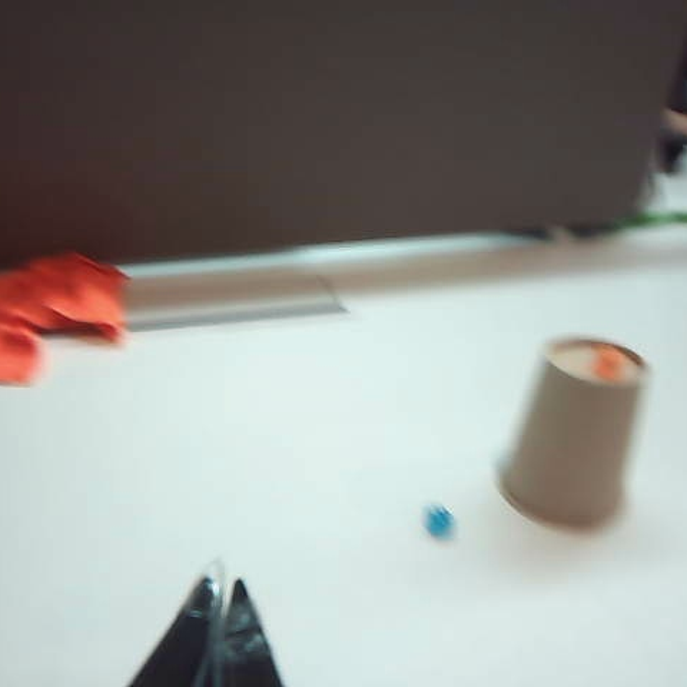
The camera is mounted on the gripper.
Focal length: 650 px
How far does the hand need to go straight ahead to be even with the paper cup? -> around 21.1 centimetres
right shift needed to reach the paper cup? -> yes
